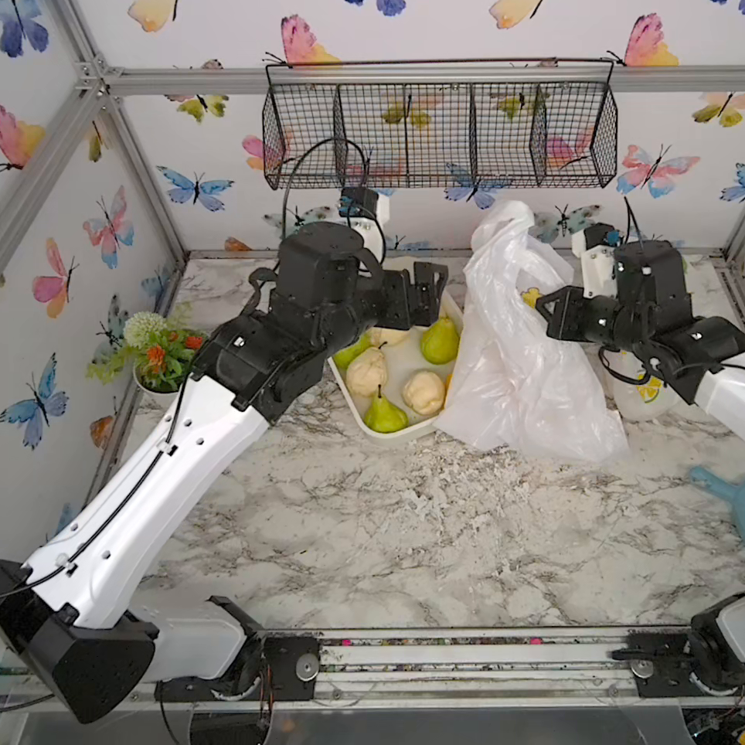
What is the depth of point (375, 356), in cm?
99.3
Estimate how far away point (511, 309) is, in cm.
77.2
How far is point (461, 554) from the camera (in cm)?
84.7
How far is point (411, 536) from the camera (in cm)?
86.7
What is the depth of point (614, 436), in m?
0.824
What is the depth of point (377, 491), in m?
0.911
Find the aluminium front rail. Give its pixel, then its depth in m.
(420, 666), 0.766 m
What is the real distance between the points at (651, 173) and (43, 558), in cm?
109.6
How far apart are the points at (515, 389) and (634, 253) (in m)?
0.270
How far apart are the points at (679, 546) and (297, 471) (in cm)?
59.0
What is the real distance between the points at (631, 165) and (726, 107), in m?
0.181
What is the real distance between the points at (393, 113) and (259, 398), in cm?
67.0
